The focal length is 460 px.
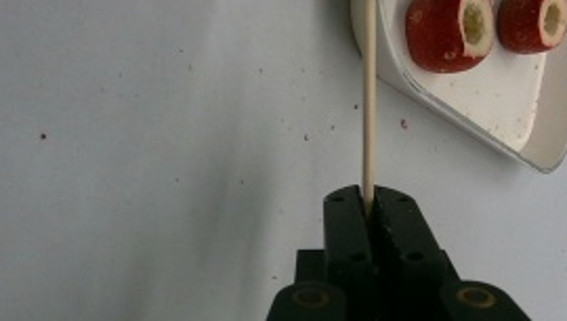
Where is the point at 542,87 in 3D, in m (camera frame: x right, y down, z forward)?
(0.131, -0.037, 0.222)

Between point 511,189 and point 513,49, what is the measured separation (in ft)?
0.224

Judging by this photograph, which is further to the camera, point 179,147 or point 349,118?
point 349,118

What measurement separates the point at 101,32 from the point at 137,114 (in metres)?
0.018

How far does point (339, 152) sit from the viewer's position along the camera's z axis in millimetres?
144

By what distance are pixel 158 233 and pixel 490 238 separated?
0.161 metres

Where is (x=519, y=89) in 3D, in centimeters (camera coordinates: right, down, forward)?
(11.2, -3.4, 21.0)

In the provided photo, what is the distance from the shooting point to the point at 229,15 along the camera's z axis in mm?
119

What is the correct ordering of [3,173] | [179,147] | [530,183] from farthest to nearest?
[530,183] > [179,147] > [3,173]

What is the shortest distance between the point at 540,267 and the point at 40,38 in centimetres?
25.7

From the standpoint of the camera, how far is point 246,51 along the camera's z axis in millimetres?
123

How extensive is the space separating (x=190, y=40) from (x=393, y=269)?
7.3cm

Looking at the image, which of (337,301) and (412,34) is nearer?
(337,301)

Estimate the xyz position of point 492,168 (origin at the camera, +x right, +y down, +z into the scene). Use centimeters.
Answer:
(9.7, 0.4, 20.3)

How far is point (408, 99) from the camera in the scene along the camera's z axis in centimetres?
16.5

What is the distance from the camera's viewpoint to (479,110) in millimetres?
188

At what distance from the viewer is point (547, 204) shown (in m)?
0.243

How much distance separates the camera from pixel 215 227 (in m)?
0.119

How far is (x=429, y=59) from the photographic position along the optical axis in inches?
5.97

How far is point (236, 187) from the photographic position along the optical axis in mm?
122

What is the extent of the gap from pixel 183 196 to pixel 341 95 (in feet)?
0.196

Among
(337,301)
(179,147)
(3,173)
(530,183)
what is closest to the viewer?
(337,301)

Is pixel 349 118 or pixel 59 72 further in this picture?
pixel 349 118
